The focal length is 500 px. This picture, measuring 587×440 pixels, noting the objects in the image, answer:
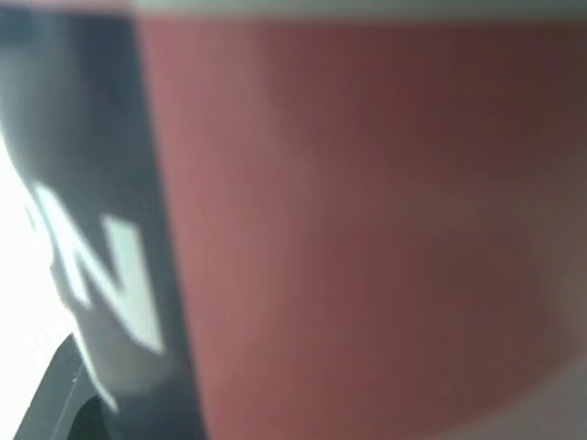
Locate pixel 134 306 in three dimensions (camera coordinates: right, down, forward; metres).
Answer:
(-0.019, 0.010, 0.059)

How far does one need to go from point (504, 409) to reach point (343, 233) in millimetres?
30

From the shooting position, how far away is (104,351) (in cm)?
6.5

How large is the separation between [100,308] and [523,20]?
0.057 m

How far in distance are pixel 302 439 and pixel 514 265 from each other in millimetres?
31

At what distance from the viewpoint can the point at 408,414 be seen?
0.056 metres

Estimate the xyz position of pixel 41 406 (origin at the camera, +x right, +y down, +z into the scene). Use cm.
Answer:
(-3.4, 2.5, 6.4)

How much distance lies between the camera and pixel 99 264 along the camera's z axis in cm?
6.0

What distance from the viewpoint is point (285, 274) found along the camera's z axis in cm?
4.9

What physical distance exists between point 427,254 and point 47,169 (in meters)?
0.045

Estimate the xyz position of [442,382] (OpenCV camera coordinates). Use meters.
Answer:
(0.016, 0.018, 0.054)

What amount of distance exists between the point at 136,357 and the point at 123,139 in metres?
0.028

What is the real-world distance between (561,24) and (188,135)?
0.036m

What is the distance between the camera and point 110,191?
5.4cm

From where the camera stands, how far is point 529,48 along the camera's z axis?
0.150ft

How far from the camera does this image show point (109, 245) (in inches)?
2.28

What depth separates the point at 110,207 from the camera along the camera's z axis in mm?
55

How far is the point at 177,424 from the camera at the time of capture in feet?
0.207
